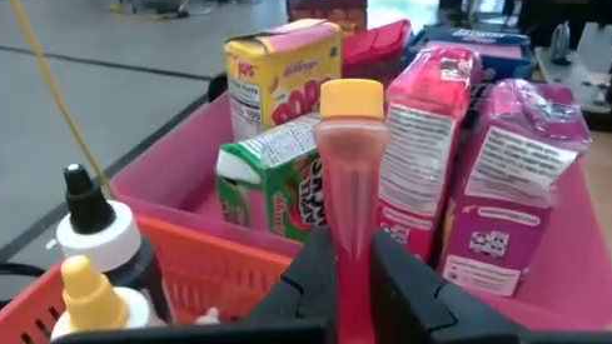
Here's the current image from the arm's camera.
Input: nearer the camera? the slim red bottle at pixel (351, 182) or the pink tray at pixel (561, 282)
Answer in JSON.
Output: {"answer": "slim red bottle"}
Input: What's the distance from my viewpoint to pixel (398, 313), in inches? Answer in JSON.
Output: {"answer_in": 2.8}
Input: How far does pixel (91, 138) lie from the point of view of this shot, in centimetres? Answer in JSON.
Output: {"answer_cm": 203.2}
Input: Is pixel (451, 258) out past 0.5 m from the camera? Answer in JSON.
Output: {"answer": false}
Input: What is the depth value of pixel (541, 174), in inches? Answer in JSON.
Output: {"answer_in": 6.8}
